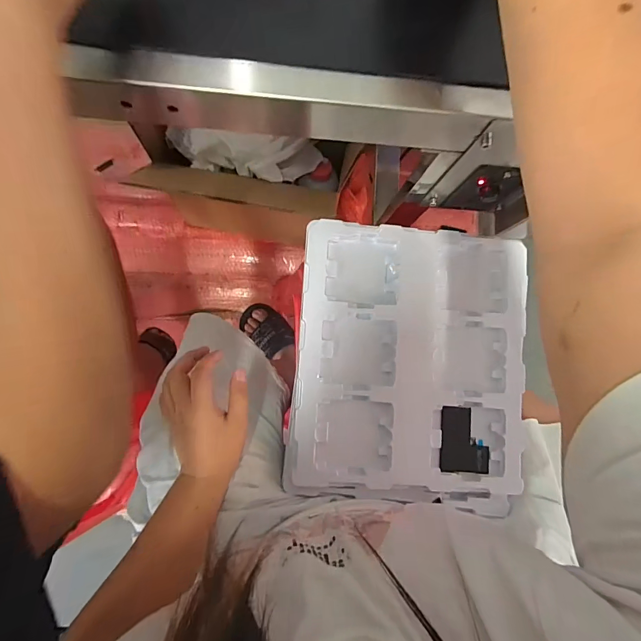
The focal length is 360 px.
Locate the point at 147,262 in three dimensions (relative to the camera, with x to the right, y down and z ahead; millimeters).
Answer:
(-460, -153, 970)

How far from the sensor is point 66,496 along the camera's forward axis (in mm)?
198

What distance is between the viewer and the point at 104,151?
0.943 metres

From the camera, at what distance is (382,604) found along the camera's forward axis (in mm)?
197

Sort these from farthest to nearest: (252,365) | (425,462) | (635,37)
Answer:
(252,365), (425,462), (635,37)

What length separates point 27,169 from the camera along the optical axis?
0.553 feet

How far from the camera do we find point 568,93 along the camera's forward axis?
7.13 inches

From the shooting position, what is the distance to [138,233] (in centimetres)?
93.4

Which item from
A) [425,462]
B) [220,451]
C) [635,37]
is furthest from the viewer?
[425,462]

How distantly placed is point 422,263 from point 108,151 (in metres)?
0.916

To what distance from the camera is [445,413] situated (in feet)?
1.484

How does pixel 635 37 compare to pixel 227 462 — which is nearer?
pixel 635 37

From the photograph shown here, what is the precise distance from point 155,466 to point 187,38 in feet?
1.502

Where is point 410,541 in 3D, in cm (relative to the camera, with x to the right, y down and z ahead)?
(5.9, 14.5, 23.9)

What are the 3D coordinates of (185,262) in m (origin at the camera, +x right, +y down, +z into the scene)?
(-0.361, -0.155, 0.979)

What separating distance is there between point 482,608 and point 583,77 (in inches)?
10.11

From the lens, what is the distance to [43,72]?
175 mm

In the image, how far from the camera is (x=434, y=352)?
45.1 centimetres

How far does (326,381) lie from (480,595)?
0.923 ft

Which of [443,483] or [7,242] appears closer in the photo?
[7,242]

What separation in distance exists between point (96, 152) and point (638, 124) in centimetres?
109.2

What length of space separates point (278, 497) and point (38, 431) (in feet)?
0.993

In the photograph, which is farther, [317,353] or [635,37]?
[317,353]
